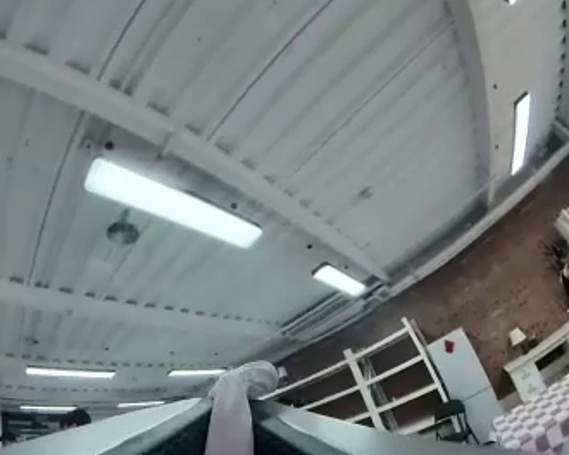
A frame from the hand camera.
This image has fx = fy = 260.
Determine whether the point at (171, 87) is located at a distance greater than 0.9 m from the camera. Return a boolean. True
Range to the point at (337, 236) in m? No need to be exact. 2.8 m
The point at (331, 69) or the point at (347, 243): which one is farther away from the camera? The point at (347, 243)
